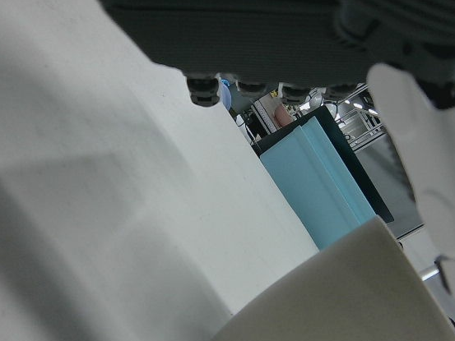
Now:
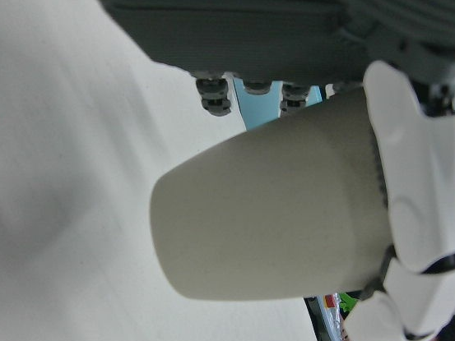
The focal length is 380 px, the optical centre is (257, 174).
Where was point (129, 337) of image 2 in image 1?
out of view
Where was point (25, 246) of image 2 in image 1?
out of view
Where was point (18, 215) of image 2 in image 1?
out of view
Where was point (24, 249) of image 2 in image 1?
out of view
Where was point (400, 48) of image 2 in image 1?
on the gripper
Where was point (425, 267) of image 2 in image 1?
on the gripper
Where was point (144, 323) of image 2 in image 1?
out of view
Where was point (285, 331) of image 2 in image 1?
out of view
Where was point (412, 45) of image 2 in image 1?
on the gripper
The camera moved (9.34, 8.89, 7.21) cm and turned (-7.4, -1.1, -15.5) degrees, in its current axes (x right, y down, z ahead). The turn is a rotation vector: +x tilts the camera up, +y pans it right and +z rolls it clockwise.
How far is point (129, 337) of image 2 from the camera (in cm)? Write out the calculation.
Same point in image 1: out of view, so can't triangulate
Estimated depth ~ 22.3 cm
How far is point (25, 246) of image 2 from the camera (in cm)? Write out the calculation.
Same point in image 1: out of view, so can't triangulate
Estimated depth ~ 17.2 cm
